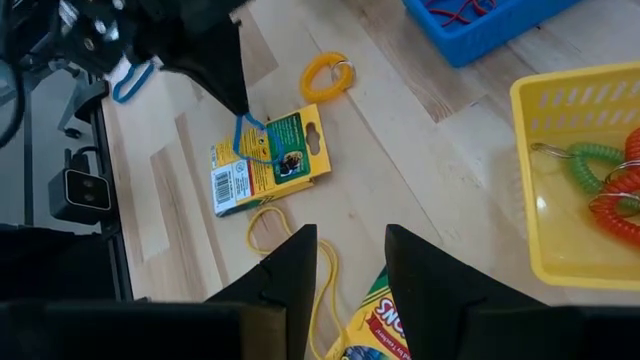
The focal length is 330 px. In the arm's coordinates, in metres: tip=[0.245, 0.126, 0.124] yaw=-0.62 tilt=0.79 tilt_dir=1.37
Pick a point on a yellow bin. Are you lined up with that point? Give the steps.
Yellow bin: pixel (576, 105)
Going straight down, the gripper lands at: (409, 268)
Gap right in the picture: about 0.111 m
Gap up in the picture: about 0.088 m
Picture right, in the arm's axes = (cos(yaw), sin(yaw)) = (cos(-0.62), sin(-0.62)) = (0.814, -0.581)
Picture up, in the arm's axes = (-sin(yaw), cos(yaw)) = (0.581, 0.814)
Move = gap right * picture right + gap up * picture up = 0.111 * (0.814, -0.581) + 0.088 * (0.581, 0.814) = (0.141, 0.007) m
Target = tip + move = (0.245, 0.126) + (0.141, 0.007) = (0.386, 0.133) m
Length of the move = sqrt(0.141^2 + 0.007^2) = 0.141 m
Lined up (within 0.02 m)? 0.141 >= 0.02, so no
